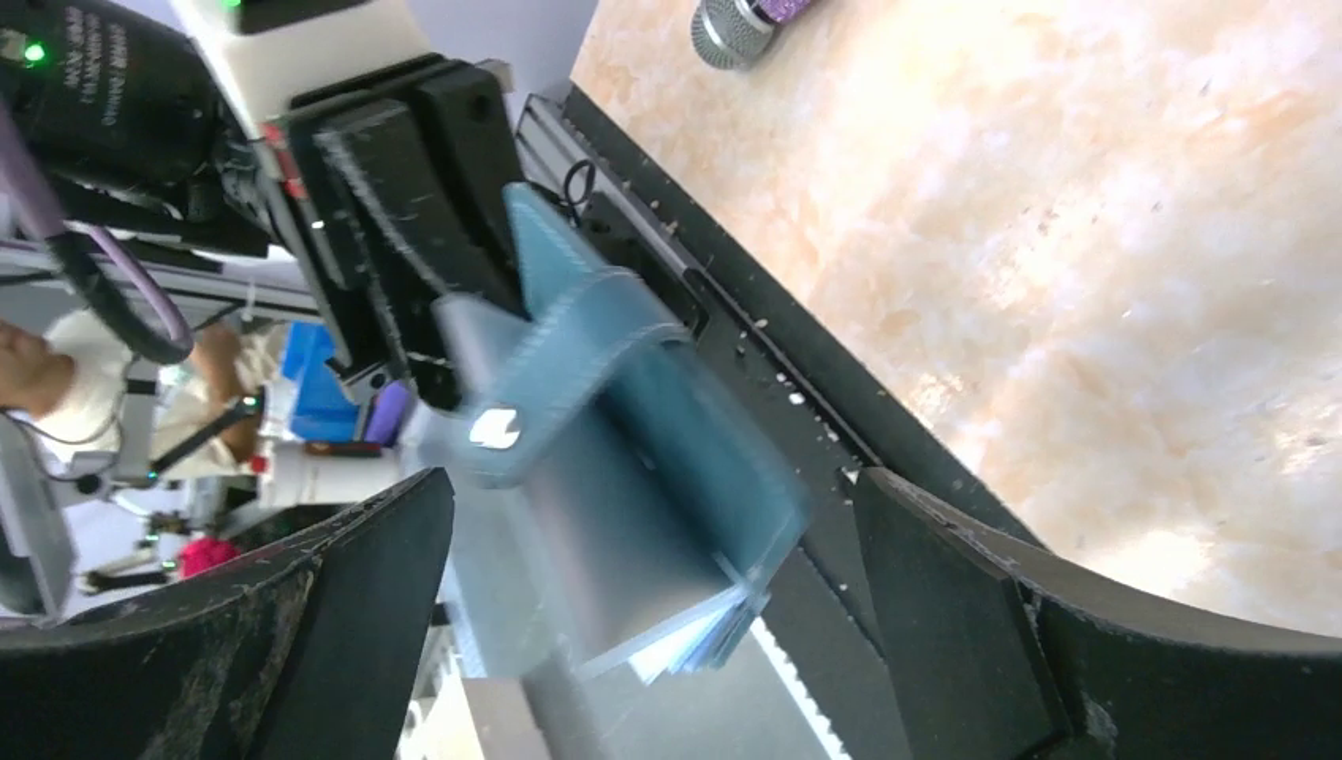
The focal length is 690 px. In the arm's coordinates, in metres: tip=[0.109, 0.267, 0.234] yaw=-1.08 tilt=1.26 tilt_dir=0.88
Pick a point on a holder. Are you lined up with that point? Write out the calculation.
Holder: at (633, 459)
Spot straight below the gripper: (653, 479)
Error right in the image ≈ -0.017 m
Error up in the image ≈ 0.006 m
Image right, in the arm's axes = (cos(yaw), sin(yaw)) = (cos(-1.08), sin(-1.08)) = (0.471, -0.882)
Image up, in the arm's axes = (-sin(yaw), cos(yaw)) = (0.882, 0.471)
Move = error right × image right + error up × image up = -0.017 × (0.471, -0.882) + 0.006 × (0.882, 0.471) = (-0.003, 0.018) m
Goal = tip + move = (0.109, 0.267) + (-0.003, 0.018) = (0.106, 0.285) m
Distance to move = √((-0.003)² + 0.018²) = 0.018 m
Lined up (within 0.02 m)? 0.018 < 0.02, so yes
